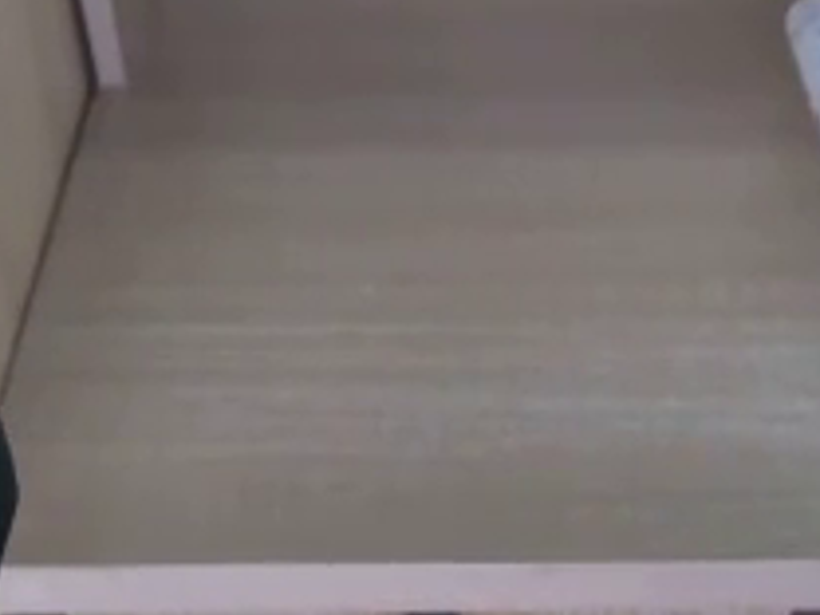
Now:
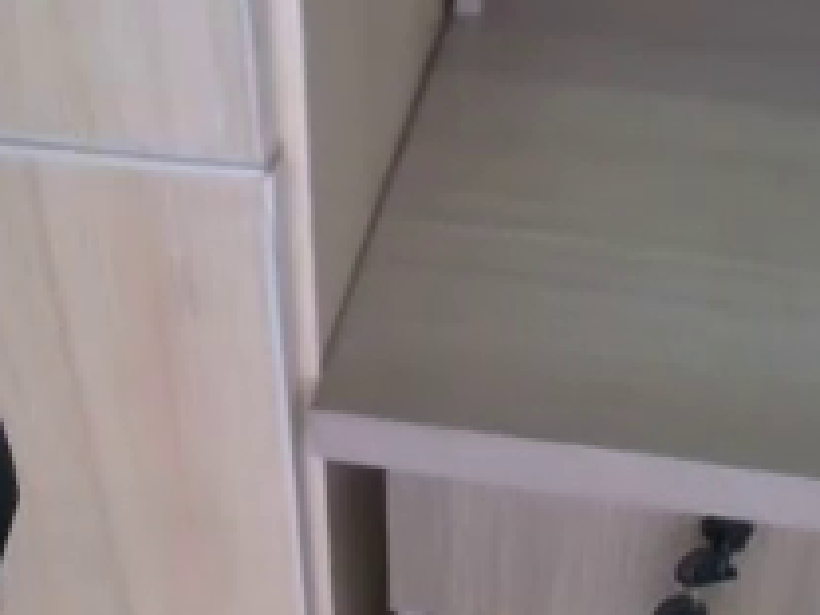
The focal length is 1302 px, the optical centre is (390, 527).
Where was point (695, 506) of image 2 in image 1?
[394, 605]
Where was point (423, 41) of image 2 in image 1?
[59, 124]
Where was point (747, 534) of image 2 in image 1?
out of view
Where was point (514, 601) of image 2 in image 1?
out of view
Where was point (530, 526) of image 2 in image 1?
out of view
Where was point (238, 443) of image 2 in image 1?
out of view
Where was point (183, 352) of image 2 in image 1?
out of view
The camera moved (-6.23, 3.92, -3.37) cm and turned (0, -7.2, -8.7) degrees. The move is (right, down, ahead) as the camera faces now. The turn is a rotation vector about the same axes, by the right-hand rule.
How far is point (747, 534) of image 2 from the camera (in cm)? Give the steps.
In image 1: out of view, so can't triangulate
Depth by eye ≈ 50.1 cm
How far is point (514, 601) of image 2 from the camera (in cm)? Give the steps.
In image 1: out of view, so can't triangulate
Depth by eye ≈ 57.1 cm
